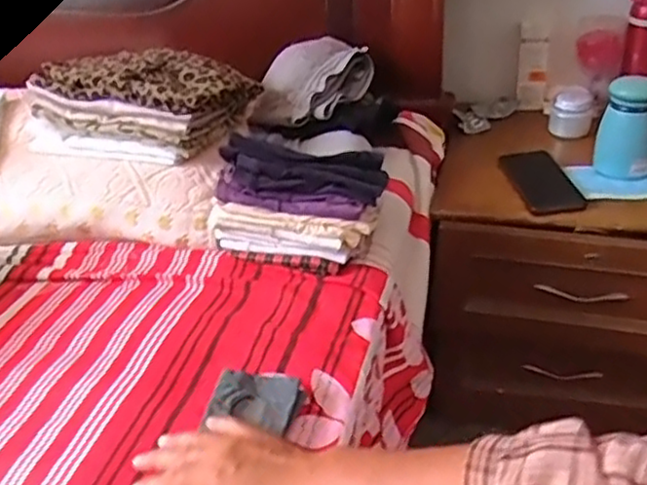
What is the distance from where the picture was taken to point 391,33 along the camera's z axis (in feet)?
3.468

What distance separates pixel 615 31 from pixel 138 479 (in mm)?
999

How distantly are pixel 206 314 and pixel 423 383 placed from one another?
0.279 m

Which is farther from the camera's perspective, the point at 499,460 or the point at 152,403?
the point at 152,403

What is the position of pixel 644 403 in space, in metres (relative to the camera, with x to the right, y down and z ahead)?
(0.492, 0.247, 1.045)

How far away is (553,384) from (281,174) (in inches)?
23.27

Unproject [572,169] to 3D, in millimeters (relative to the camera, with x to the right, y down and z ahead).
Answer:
(366, -107, 1002)

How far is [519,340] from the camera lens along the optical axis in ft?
3.348

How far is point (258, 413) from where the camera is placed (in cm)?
64.2

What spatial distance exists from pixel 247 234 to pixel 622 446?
523 mm

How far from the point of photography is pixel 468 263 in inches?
36.94

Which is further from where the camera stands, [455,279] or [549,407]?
[549,407]

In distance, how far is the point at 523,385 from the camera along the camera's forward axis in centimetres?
109.9

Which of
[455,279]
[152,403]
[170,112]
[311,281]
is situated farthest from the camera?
[455,279]

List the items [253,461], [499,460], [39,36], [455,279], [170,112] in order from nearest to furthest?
[499,460], [253,461], [170,112], [455,279], [39,36]

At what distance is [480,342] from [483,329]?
0.119ft

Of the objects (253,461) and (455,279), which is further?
(455,279)

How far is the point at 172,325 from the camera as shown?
0.736m

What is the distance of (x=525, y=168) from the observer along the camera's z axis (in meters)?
1.019

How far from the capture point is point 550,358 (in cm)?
103.7

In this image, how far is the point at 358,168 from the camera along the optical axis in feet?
2.592

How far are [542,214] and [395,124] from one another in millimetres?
264

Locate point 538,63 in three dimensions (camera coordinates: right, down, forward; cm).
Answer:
(36.3, -30.2, 115.3)
